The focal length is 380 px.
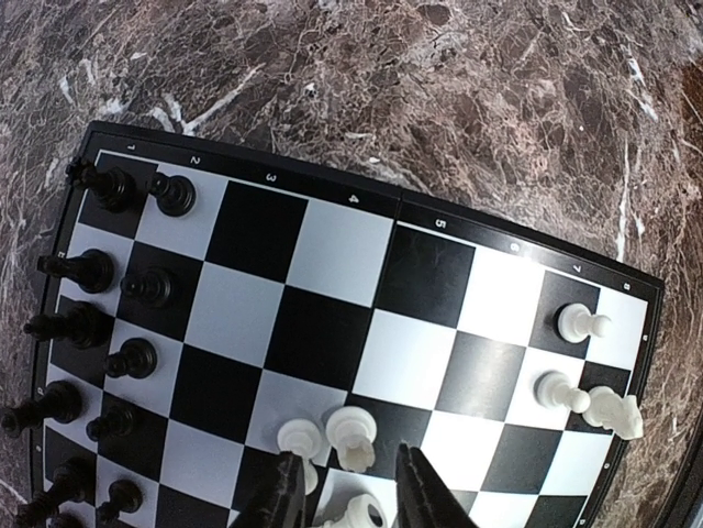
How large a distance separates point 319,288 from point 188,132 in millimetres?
93

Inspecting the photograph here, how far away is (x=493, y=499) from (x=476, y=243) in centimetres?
10.8

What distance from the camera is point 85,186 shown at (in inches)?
4.38

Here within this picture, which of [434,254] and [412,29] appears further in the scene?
[412,29]

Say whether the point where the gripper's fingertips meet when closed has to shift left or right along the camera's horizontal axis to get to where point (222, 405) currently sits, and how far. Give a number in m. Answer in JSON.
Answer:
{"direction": "left", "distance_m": 0.047}

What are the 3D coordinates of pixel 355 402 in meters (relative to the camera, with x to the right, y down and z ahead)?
(0.005, 0.049, 0.131)

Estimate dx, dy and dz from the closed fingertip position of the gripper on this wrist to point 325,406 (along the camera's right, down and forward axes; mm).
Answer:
(-8, -3, 38)

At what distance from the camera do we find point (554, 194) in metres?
0.15

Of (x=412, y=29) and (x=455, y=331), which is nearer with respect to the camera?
(x=455, y=331)

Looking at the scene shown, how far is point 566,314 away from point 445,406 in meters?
0.06

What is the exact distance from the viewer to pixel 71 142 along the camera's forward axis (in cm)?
15.1

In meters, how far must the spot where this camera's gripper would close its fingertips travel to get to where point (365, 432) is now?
0.03

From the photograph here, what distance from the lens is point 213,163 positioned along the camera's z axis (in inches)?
5.33

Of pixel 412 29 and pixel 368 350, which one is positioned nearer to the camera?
pixel 368 350

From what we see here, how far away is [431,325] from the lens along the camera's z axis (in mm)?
133

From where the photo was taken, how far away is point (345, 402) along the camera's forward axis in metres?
0.13

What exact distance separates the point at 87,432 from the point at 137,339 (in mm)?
41

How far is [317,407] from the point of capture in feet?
0.43

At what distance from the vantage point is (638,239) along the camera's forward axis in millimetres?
155

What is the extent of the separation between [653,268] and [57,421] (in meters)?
0.30

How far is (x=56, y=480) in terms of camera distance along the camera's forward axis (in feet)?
0.37

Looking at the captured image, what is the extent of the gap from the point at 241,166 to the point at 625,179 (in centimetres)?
18.9

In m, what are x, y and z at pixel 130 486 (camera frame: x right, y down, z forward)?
(-0.089, 0.093, 0.122)

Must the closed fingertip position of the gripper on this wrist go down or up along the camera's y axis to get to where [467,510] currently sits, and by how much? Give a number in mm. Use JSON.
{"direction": "down", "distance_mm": 48}

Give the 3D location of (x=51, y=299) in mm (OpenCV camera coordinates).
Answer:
(-126, 15, 130)
